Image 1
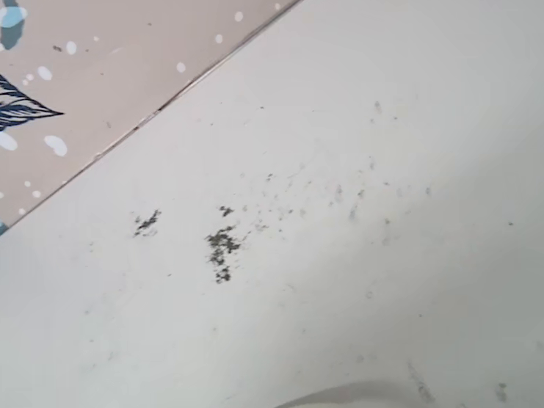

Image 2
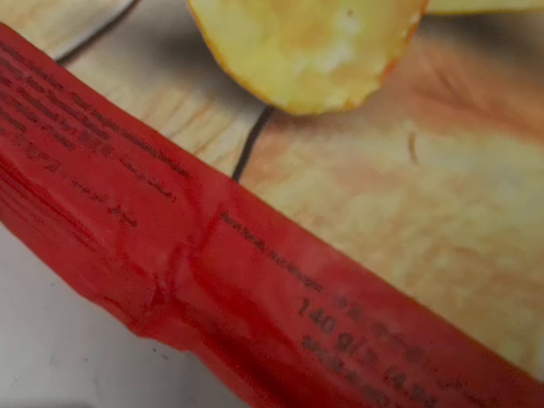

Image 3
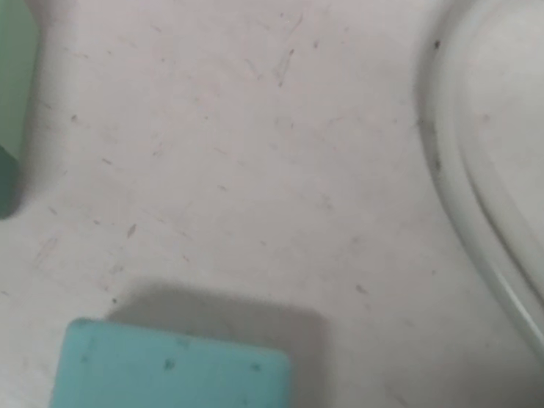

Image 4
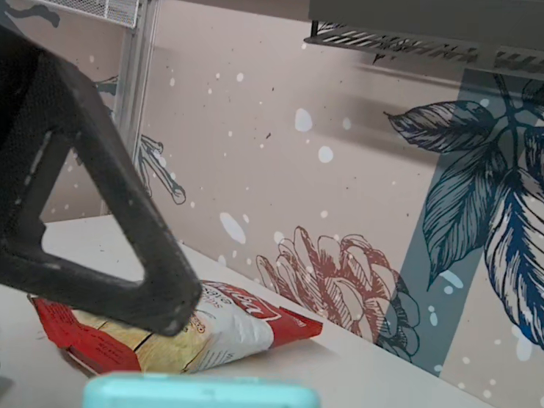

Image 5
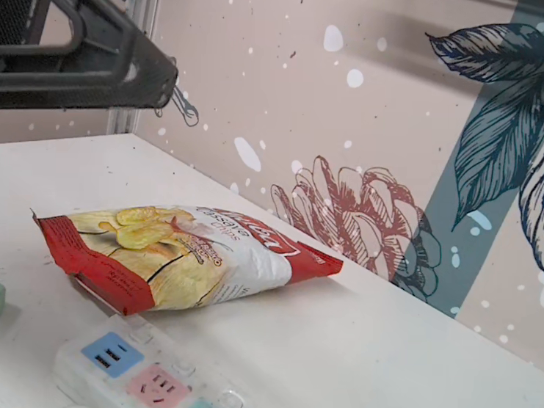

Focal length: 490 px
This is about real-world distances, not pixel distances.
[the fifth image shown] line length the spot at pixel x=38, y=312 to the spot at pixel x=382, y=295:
40 centimeters
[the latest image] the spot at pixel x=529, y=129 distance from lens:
62 centimeters
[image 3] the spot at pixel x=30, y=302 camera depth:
10 centimeters
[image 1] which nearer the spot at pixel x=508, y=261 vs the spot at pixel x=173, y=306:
The spot at pixel x=508, y=261
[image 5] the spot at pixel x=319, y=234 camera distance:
76 centimeters
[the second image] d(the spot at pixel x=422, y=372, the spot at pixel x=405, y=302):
1 centimeter
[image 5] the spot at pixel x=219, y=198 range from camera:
74 centimeters
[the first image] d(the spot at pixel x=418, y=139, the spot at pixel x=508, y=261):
10 centimeters
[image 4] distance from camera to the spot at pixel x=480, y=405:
60 centimeters
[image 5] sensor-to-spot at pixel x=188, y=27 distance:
84 centimeters
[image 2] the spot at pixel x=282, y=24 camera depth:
11 centimeters
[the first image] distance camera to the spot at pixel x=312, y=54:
45 centimeters
